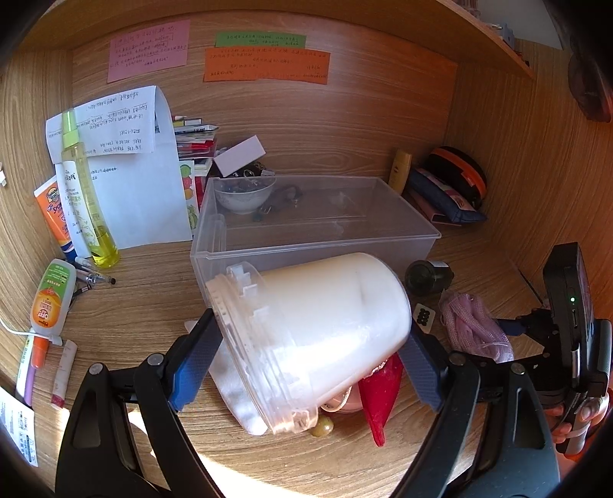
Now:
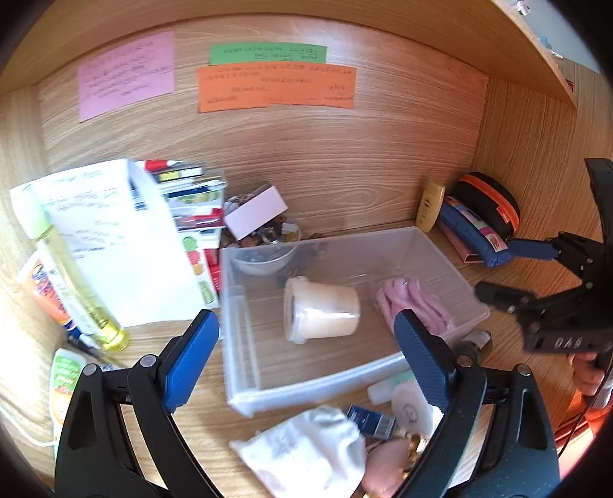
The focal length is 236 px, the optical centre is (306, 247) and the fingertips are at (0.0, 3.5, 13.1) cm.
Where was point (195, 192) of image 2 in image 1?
[195, 132]
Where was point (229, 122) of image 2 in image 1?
[226, 90]
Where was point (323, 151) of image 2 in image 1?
[301, 118]
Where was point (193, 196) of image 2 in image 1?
[193, 134]
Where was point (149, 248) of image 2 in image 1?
[154, 168]
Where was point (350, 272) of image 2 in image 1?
[319, 214]
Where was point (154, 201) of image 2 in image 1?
[167, 127]
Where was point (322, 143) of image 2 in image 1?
[300, 110]
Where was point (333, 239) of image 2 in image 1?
[304, 181]
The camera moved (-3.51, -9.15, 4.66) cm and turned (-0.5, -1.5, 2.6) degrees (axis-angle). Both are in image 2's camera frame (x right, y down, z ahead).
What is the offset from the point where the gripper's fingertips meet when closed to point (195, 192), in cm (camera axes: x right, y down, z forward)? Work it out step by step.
Match in image 1: (195, 132)
Lens distortion: too large to triangulate
Depth by eye ≈ 21.6 cm
Right of the camera ≈ -11.3 cm
Down from the camera ≈ -5.7 cm
From the fingertips = (right, down, depth) - fingertips = (-11.3, -5.7, 21.6) - (0.0, 3.5, 13.1) = (-11.3, -9.2, 8.5) cm
If I closed now, would that point be between the fingertips? no
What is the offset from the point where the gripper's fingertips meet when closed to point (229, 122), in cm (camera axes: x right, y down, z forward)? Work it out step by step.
Match in image 1: (226, 90)
Lens distortion: too large to triangulate
Depth by eye ≈ 25.8 cm
Right of the camera ≈ -9.8 cm
Down from the camera ≈ -15.9 cm
From the fingertips = (right, down, depth) - fingertips = (-9.8, -15.9, 25.8) - (0.0, 3.5, 13.1) = (-9.8, -19.4, 12.7) cm
If I closed now, would that point be between the fingertips? no
